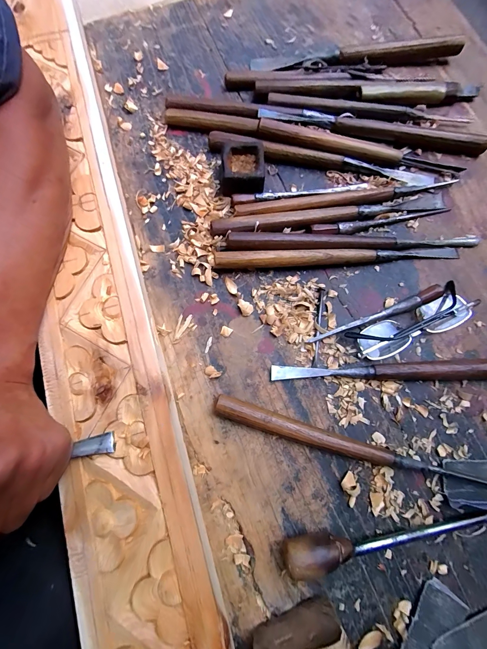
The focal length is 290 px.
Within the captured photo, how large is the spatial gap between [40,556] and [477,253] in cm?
48.6

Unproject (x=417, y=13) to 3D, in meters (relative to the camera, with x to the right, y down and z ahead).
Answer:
(0.233, -0.416, 0.393)

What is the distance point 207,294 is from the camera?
0.963 feet

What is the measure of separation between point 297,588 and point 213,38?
617 millimetres

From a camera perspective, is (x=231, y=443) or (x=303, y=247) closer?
(x=231, y=443)

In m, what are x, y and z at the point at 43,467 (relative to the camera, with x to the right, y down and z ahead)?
(-0.130, 0.093, 0.191)

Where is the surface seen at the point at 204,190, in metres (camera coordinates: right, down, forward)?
(-0.042, -0.147, 0.322)

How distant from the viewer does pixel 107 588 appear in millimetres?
214

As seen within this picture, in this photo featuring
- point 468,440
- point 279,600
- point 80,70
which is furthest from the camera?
point 80,70

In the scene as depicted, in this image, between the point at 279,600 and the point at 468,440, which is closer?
the point at 279,600

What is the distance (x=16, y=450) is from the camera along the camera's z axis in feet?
0.581

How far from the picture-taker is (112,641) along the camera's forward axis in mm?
206

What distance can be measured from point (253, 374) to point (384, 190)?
242mm

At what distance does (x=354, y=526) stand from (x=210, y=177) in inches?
14.49

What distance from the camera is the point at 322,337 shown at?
0.925ft

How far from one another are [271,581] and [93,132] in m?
0.453

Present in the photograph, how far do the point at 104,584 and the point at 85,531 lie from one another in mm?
39

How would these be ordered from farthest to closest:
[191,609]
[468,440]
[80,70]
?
1. [80,70]
2. [468,440]
3. [191,609]

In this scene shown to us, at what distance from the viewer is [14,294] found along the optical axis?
0.227 meters

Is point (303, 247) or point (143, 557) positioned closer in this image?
point (143, 557)

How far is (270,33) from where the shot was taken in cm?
38.6

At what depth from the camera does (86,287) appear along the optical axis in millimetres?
267

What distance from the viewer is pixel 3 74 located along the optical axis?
0.207 meters
